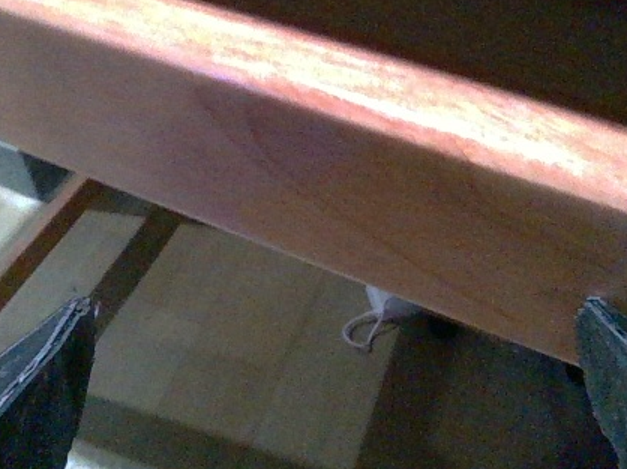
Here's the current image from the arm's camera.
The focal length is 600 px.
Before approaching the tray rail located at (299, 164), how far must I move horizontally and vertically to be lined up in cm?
left: 0.5 centimeters and up: 2.1 centimeters
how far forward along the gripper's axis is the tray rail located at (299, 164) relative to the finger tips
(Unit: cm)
1.7 centimeters
